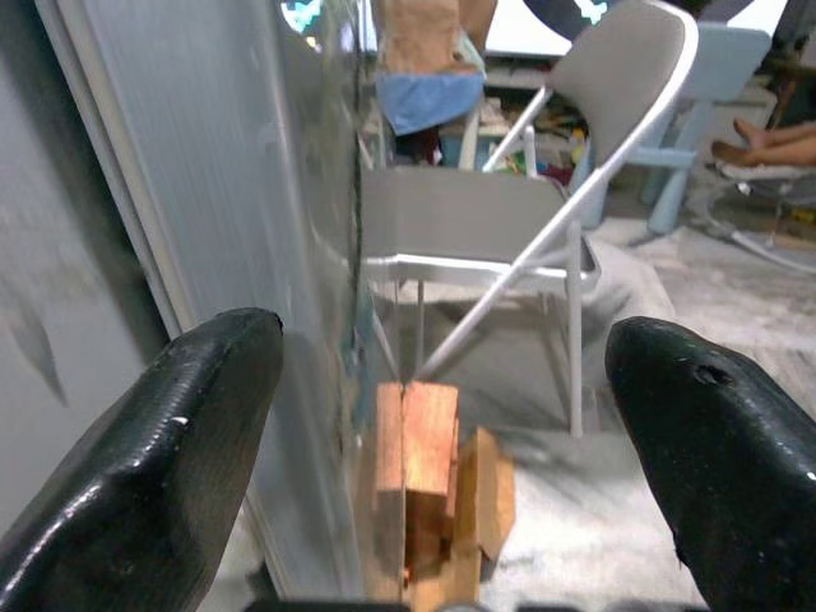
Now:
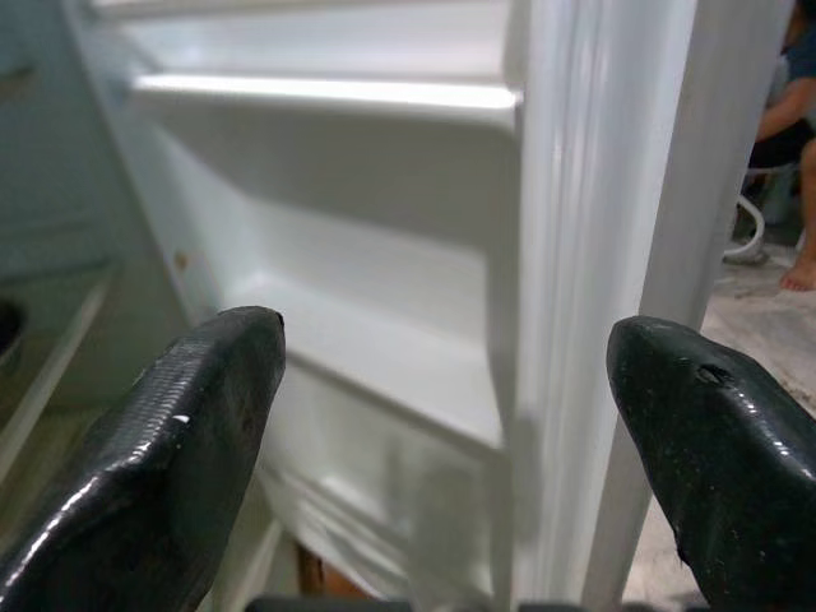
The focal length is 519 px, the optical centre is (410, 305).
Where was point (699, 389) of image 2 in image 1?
on the gripper
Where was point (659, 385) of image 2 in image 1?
on the gripper
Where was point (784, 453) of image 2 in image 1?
on the gripper
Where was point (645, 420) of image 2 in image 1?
on the gripper
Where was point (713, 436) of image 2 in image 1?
on the gripper
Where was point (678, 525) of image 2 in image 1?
on the gripper
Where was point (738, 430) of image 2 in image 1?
on the gripper
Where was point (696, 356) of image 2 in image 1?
on the gripper
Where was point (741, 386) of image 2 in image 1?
on the gripper
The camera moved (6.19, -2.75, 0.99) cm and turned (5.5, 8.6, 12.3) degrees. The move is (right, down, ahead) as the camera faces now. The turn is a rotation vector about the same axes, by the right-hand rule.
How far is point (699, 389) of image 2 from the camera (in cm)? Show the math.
Match in image 1: it moves with the camera, so can't triangulate
Estimated depth ~ 7.5 cm
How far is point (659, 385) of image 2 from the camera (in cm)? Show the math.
Match in image 1: it moves with the camera, so can't triangulate
Estimated depth ~ 8.4 cm
